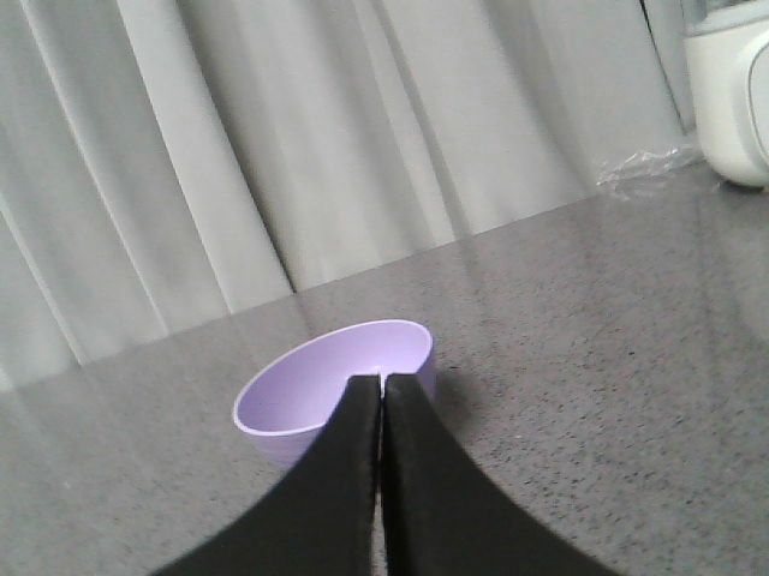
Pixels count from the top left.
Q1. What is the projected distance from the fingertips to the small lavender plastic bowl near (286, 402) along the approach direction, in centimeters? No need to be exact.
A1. 25 centimeters

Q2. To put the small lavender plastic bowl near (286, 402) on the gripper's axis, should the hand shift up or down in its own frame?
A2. Down

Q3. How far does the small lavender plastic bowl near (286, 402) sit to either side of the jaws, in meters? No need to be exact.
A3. Left: 0.07 meters

